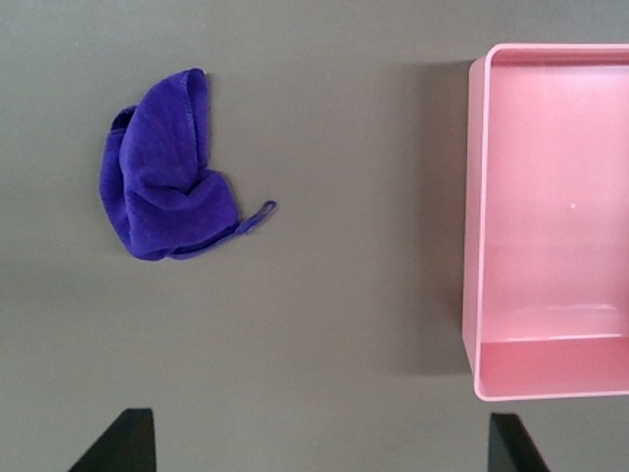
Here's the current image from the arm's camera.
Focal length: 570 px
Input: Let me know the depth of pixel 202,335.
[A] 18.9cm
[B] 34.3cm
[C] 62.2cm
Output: C
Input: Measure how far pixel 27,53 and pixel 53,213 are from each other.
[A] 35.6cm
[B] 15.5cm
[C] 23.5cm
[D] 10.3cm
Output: B
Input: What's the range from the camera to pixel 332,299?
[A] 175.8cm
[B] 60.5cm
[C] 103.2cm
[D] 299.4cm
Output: B
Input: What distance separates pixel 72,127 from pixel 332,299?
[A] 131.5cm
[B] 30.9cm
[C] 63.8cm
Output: B
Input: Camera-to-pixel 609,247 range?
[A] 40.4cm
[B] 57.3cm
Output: B
